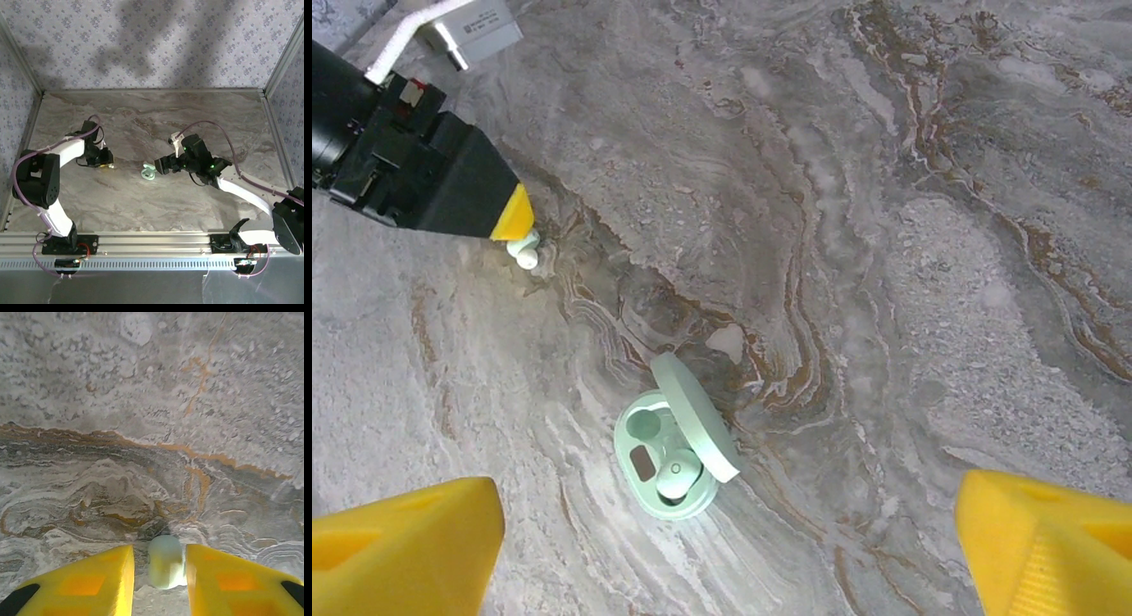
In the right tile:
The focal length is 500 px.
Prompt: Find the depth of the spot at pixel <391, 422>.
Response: The spot at pixel <391, 422> sits about 29.3 centimetres away.

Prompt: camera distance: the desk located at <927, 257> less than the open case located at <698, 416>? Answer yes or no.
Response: No.

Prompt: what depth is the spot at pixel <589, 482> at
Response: 24.4 centimetres.

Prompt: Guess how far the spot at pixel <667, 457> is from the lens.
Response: Estimated at 21.4 centimetres.

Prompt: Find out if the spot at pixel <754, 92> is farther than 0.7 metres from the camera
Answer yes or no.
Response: No.

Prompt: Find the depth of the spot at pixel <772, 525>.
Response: It's 21.4 centimetres away.

